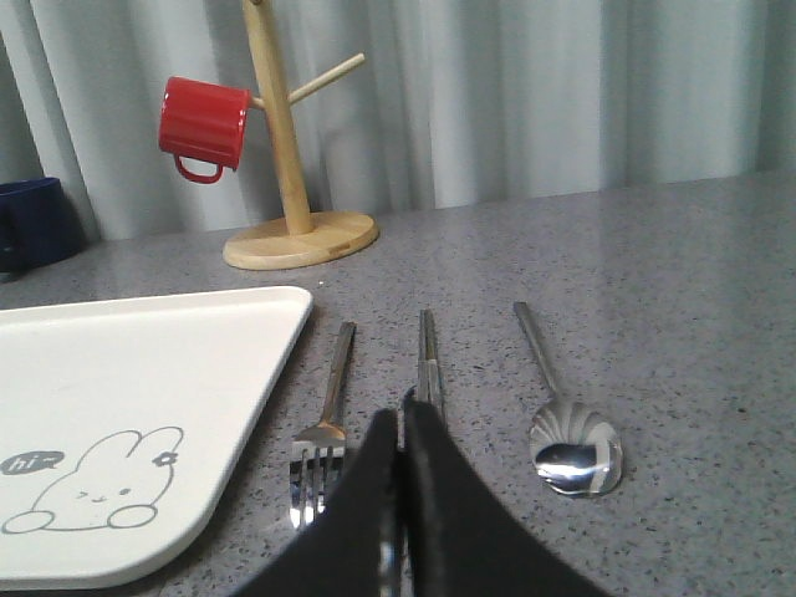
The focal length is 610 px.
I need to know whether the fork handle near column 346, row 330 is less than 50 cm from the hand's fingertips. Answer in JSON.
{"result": true}
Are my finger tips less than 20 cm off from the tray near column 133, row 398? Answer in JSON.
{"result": false}
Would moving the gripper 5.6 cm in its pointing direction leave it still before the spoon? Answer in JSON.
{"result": true}
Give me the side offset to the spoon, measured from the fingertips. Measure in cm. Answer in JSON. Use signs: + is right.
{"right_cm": 7.1}
